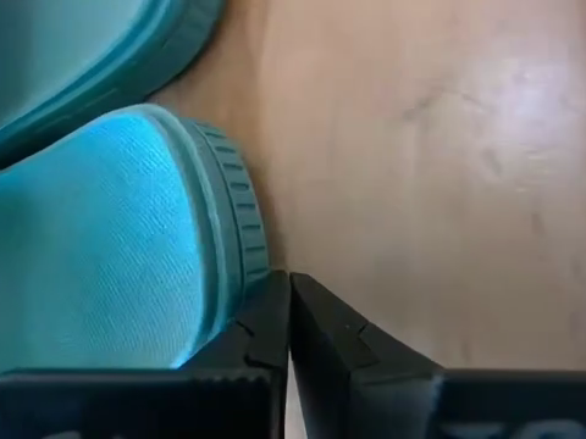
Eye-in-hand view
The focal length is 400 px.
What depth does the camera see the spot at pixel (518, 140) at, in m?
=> 0.093 metres
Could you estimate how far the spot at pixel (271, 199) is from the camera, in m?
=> 0.118 metres
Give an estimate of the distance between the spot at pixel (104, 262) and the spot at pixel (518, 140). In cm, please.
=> 11.7 centimetres
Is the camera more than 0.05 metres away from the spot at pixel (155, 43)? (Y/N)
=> Y
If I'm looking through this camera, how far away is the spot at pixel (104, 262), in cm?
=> 11.9 centimetres
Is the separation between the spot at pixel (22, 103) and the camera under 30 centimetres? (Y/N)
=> Y
